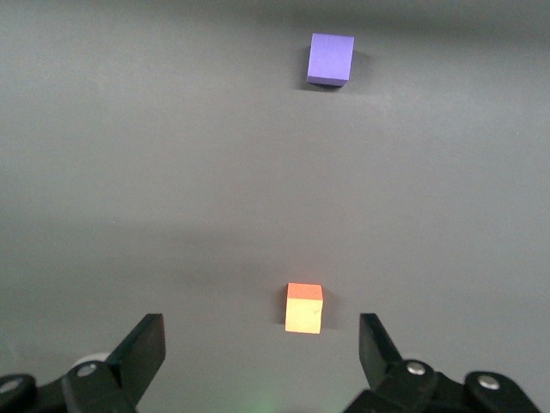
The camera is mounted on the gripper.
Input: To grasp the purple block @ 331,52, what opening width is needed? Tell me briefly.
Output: Maybe 6.3 cm.
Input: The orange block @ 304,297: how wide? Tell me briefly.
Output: 5.8 cm or so.
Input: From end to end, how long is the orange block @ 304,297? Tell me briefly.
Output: About 8.5 cm, I think.
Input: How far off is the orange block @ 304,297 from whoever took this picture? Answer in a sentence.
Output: It's 57.0 cm away.
